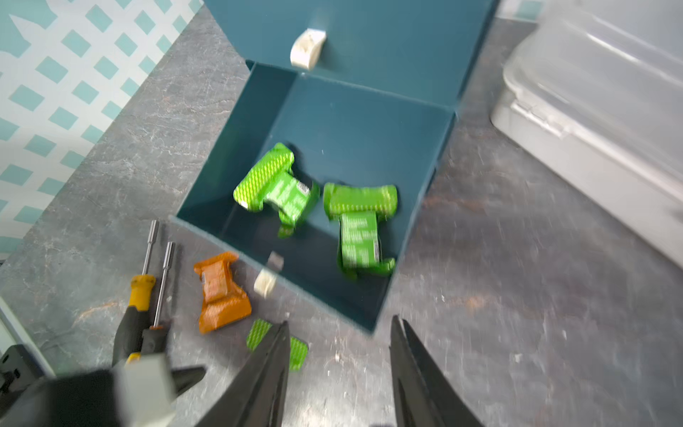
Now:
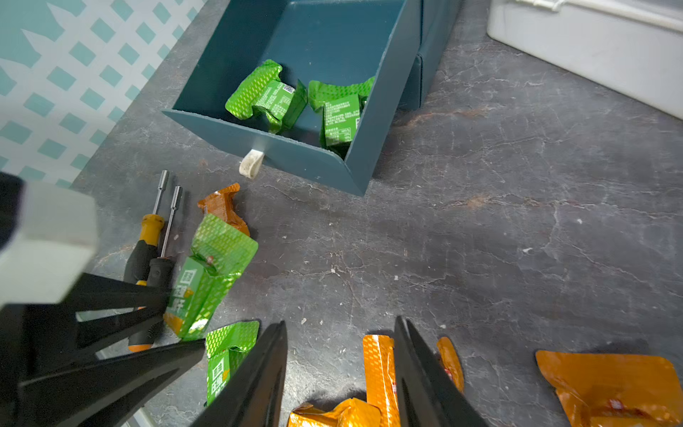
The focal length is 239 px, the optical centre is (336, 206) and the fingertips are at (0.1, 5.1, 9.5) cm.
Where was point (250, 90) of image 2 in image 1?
[260, 178]
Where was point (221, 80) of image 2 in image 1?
[229, 157]
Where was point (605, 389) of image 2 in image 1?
out of view
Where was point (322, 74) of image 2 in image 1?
[335, 168]
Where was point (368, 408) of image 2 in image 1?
out of view
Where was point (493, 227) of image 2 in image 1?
[488, 330]
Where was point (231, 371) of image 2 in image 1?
out of view
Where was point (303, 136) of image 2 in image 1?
[315, 235]
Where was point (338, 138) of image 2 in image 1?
[355, 261]
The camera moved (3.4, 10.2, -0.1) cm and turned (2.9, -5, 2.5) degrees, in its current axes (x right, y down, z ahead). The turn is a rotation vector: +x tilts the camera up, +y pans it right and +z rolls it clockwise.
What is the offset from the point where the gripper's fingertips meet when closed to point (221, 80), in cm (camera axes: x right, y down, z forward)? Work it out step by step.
Same point in image 1: (229, 157)
Lens distortion: small
With the camera's turn undone = (229, 157) rotated by (-2.9, 5, -2.5) degrees = (252, 175)
Parallax in y = 175 - 80 = 95 px
Pixels from centre = 175 - 206 = -31 px
Depth = (focal length · move down - pixels from centre · move ahead) / parallax = (239 · 10.2 - (-31) · (-0.1)) / 95 = (2437.8 - 3.1) / 95 = 2434.7 / 95 = 25.6 cm
Right of the camera ≈ -12.3 cm
Down from the camera ≈ -12.6 cm
Offset = (right, down, depth) - fingertips = (-12.3, -12.6, 25.6) - (0.1, 5.1, 9.5) = (-12.4, -17.7, 16.1) cm
Between the fingers? no
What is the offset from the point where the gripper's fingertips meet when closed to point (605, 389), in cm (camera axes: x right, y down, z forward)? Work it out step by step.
Same point in image 1: out of view, so can't triangulate
Estimated depth ≈ 15.9 cm
Right of the camera ≈ 17.9 cm
Down from the camera ≈ 11.4 cm
Offset = (right, down, depth) - fingertips = (17.9, 11.4, 15.9) - (0.1, 5.1, 9.5) = (17.8, 6.3, 6.4) cm
Between the fingers? no
